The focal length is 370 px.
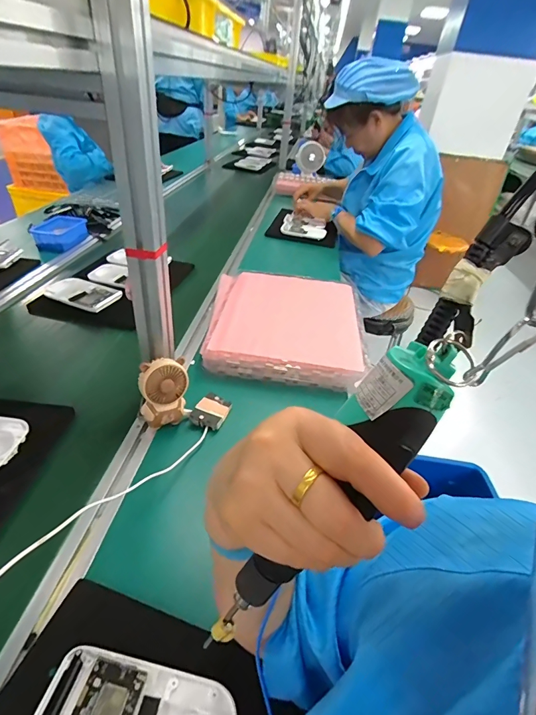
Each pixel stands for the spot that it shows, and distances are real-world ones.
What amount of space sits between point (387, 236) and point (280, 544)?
3.566ft

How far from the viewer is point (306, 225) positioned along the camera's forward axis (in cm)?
134.0

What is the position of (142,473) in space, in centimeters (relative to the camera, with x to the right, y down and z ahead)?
(-16.9, 15.7, 49.8)

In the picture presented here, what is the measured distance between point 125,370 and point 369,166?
3.184ft

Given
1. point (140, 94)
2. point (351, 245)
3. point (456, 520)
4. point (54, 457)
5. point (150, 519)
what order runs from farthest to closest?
point (351, 245) > point (54, 457) > point (150, 519) > point (140, 94) > point (456, 520)

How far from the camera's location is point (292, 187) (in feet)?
5.450

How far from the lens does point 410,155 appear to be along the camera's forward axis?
104.3 cm

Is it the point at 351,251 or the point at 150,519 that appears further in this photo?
the point at 351,251

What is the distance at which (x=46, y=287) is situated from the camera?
2.715ft

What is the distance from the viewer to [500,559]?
19.8cm

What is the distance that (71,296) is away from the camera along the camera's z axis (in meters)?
0.827

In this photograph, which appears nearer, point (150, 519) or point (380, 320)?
point (150, 519)

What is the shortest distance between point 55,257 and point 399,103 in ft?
3.489

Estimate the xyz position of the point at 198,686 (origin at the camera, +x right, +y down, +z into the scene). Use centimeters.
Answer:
(-5.9, 28.0, 31.5)

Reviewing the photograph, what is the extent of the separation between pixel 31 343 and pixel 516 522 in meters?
0.770

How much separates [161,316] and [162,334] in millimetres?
29

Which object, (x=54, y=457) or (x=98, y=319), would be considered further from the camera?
(x=98, y=319)

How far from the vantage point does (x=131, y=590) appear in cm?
38.7

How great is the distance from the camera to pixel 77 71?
37.4 centimetres

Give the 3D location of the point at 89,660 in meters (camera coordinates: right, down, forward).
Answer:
(-0.158, 0.269, 0.329)

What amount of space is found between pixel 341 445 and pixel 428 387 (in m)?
0.047

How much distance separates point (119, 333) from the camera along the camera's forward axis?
72.6 centimetres

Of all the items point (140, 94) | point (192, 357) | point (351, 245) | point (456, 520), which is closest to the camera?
point (456, 520)
